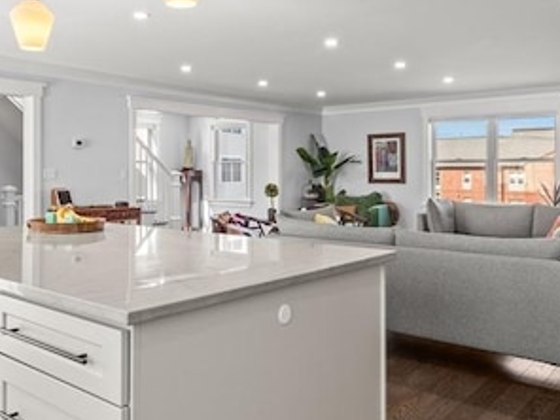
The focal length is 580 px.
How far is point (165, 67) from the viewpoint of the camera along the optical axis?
6140 mm

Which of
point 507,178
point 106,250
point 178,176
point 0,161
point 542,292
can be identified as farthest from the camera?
point 178,176

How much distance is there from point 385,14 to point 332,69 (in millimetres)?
2191

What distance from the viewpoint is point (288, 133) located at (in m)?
9.66

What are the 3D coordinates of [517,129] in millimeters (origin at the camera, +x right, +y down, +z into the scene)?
(3306, -1151, 8678)

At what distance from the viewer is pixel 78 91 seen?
6.23 meters

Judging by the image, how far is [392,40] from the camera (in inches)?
209

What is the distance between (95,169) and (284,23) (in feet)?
9.84

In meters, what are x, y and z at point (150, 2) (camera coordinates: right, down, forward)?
(-0.91, -1.44, 3.91)

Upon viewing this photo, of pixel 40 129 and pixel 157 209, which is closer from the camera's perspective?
pixel 40 129

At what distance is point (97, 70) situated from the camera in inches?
244

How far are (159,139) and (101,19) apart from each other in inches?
248

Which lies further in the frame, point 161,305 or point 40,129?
point 40,129

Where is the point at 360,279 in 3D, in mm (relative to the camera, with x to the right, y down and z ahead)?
(262, 233, 2015)

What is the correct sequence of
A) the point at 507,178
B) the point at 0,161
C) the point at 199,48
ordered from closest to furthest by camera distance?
the point at 199,48 → the point at 0,161 → the point at 507,178

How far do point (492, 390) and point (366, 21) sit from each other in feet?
9.30

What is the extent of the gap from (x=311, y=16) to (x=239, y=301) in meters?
3.39

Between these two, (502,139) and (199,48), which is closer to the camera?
(199,48)

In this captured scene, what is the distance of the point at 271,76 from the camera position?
6.94 meters

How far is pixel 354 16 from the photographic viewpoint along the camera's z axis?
4468 mm

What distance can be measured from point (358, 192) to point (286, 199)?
1229 mm

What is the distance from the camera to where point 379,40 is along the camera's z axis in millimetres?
5296

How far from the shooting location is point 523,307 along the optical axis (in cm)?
338
